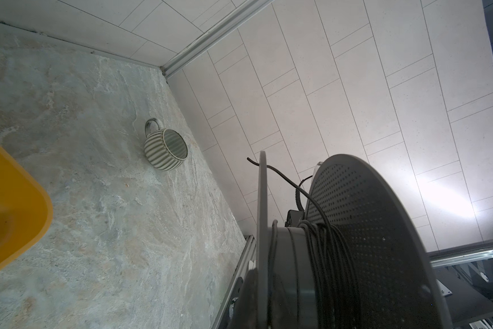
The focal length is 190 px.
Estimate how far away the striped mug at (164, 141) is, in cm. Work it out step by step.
Real span ≈ 9.8 cm
Opposite edges: (150, 162), (172, 130)
Span in the image = √((172 - 150)² + (162 - 130)²) = 39 px
Depth = focal length × real span / span in the image = 190 × 9.8 / 39 = 47.7 cm
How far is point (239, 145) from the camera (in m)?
0.78
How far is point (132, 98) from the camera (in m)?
0.53
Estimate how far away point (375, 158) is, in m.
0.71
